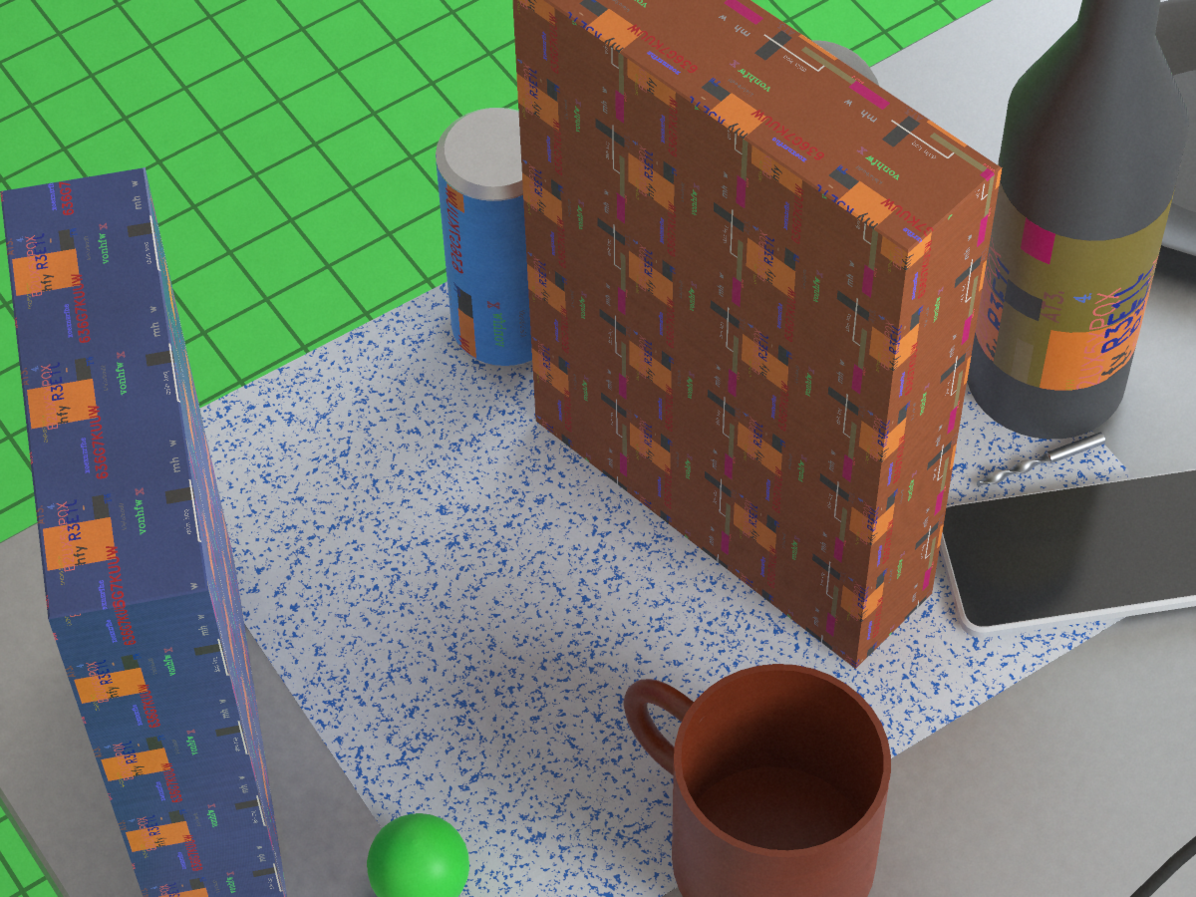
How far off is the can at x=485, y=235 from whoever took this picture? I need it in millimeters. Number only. 1268
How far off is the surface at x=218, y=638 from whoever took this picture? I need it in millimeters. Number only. 986
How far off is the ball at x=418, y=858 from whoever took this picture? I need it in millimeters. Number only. 1167
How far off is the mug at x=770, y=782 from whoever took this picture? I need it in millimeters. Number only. 1226
